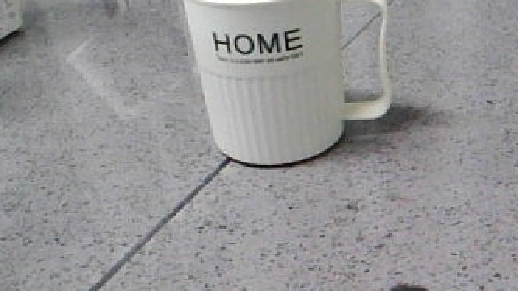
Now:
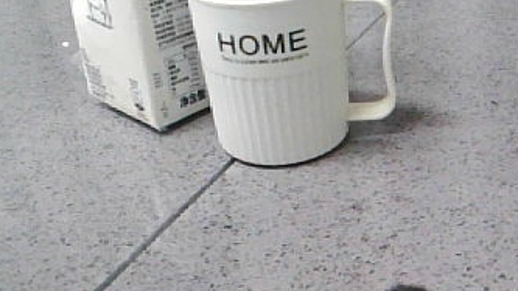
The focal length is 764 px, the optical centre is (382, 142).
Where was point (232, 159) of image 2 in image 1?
[227, 159]
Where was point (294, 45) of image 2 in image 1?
[290, 45]
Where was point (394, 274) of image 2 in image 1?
[389, 273]
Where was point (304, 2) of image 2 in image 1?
[299, 1]
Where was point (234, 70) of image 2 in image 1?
[229, 70]
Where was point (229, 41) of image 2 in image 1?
[224, 40]
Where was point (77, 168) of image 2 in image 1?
[71, 168]
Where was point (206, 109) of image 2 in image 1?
[201, 109]
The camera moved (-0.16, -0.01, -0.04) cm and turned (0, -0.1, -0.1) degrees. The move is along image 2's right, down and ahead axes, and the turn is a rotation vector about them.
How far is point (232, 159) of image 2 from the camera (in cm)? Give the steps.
Match in image 1: (227, 159)
Lens distortion: small
Without the rotation = (227, 159) rotated by (0, 0.1, 0.1) degrees = (228, 159)
Disparity in x = 228 - 232 = -4 px, too small to triangulate
Depth by eye ≈ 42.7 cm
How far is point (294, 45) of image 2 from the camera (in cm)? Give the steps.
Match in image 1: (290, 45)
Lens distortion: small
Without the rotation = (290, 45) rotated by (0, 0.1, 0.1) degrees = (292, 45)
Disparity in x = 292 - 294 = -2 px, too small to triangulate
Depth by eye ≈ 38.1 cm
